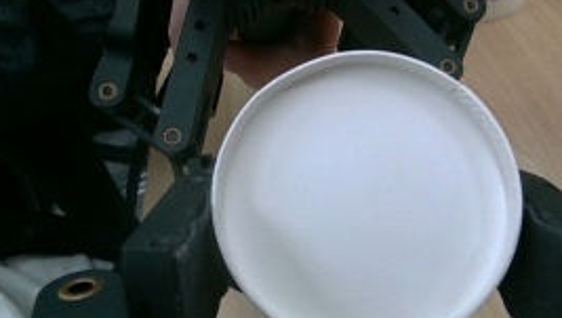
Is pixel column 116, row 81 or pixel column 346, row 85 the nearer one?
Pixel column 346, row 85
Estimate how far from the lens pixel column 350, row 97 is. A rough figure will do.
0.08 m
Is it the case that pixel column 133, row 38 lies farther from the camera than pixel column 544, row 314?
Yes
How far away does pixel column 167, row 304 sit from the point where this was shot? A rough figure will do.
0.07 m
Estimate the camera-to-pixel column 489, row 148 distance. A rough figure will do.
0.08 m
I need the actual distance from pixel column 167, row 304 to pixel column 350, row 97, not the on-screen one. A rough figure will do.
0.05 m
